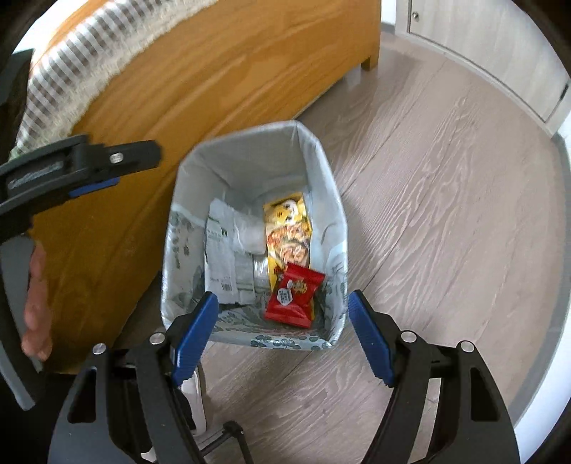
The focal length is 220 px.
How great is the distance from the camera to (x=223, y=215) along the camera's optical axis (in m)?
0.386

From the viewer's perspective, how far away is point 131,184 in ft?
0.846

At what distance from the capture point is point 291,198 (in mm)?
438

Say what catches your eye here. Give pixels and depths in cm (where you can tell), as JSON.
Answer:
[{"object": "white pouch", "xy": [223, 257], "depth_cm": 36.4}, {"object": "yellow snack bag", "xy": [289, 228], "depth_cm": 41.0}, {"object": "lined bin", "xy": [321, 171], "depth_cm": 26.2}, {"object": "checked cover", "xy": [71, 71]}, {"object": "grey floor", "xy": [445, 186], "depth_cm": 40.9}, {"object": "red packet", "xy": [294, 294], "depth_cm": 34.0}]

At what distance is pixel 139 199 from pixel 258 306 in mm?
278

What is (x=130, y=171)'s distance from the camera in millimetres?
106

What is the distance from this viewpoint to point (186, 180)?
308 millimetres

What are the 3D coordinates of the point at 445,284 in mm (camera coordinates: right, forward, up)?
(331, 354, -98)

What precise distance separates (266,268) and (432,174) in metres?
0.443

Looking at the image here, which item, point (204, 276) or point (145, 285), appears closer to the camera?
point (204, 276)

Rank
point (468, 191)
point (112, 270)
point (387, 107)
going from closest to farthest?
point (112, 270), point (468, 191), point (387, 107)

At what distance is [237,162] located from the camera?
356 mm

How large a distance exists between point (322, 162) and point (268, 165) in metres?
0.139

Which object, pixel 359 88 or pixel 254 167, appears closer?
pixel 254 167

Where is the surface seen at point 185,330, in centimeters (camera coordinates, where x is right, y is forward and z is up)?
(-4.3, 8.3, -4.1)

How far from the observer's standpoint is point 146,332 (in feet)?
1.428

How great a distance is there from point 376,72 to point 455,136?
0.359 meters

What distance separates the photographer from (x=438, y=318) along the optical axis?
0.339m
